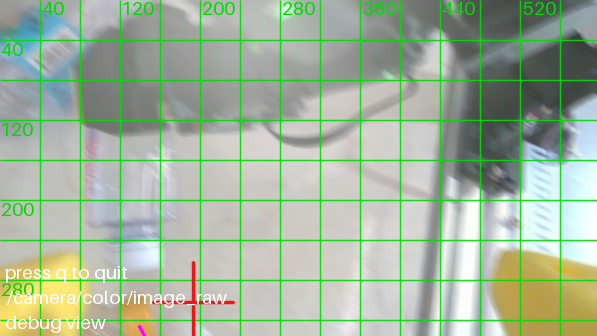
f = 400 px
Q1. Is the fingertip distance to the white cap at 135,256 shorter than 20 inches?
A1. Yes

